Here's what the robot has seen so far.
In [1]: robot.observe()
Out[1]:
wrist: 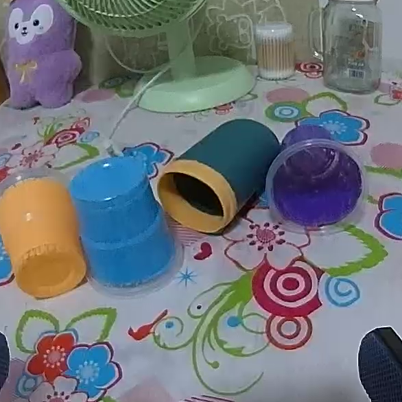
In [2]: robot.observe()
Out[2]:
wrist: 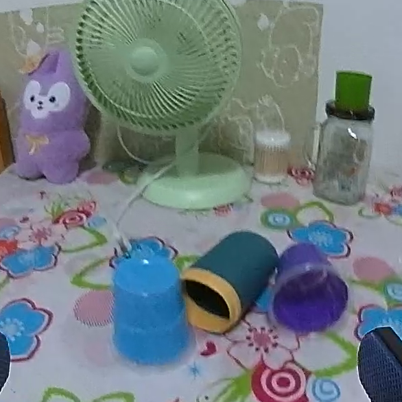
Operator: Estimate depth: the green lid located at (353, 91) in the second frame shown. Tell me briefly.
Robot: 531 mm.
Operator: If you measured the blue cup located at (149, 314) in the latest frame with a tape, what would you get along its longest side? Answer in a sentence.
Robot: I'd say 90 mm.
